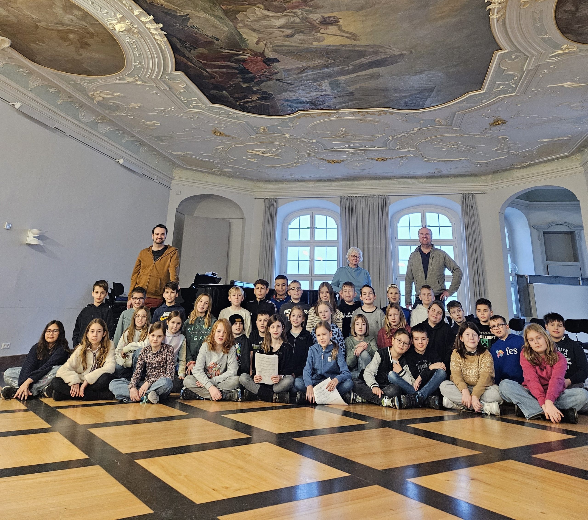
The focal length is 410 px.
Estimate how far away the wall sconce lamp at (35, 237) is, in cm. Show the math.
Opposite edges: (25, 242), (43, 244)
Actual span: about 28.4 cm
Span in pixels = sqrt((43 - 25)^2 + (244 - 242)^2) = 18 px
Distance from the camera = focal length * actual span / span in pixels = 410 * 28.4 / 18 = 646.9 cm
